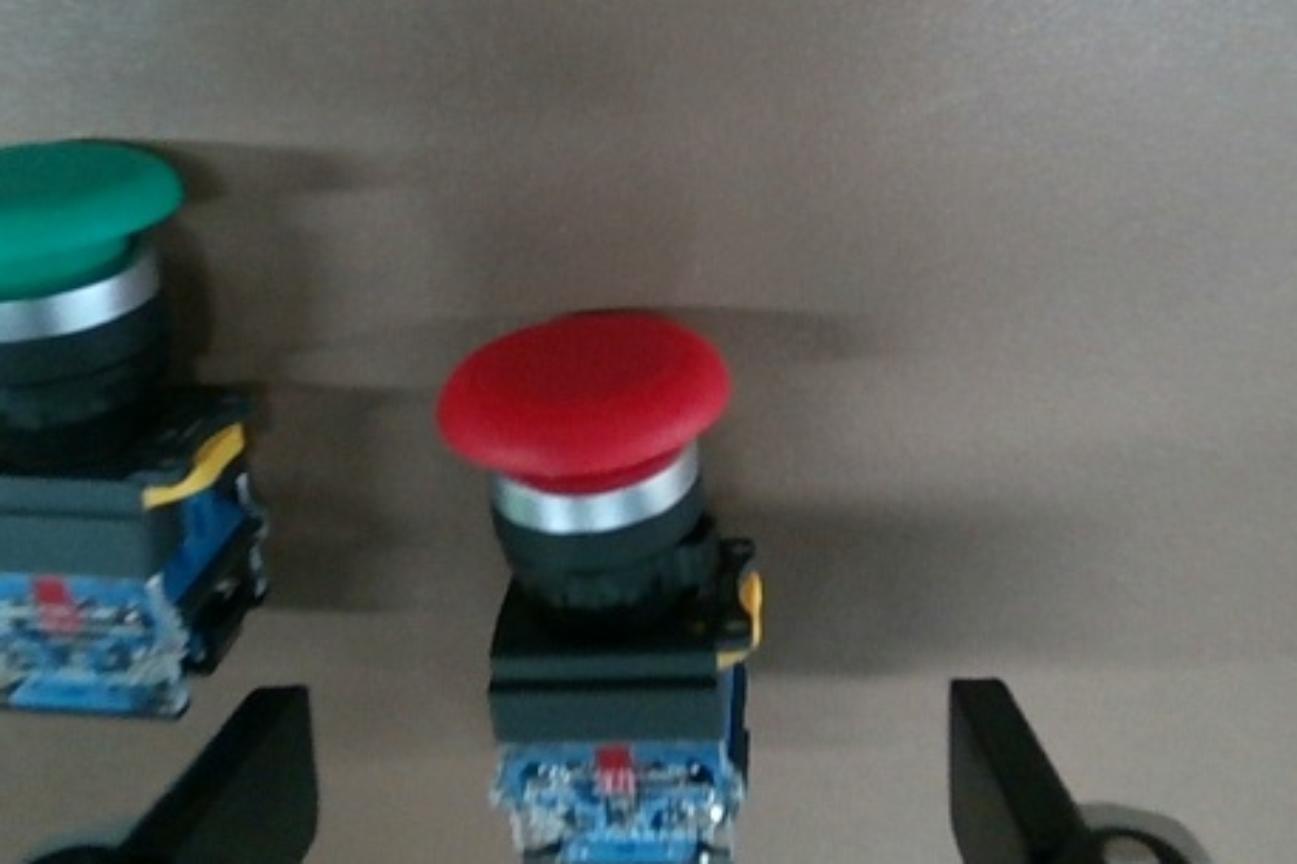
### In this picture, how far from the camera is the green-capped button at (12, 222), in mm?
134 mm

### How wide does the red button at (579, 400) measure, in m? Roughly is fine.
0.04 m

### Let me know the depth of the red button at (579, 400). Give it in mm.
140 mm

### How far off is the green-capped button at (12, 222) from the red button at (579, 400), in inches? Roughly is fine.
3 in

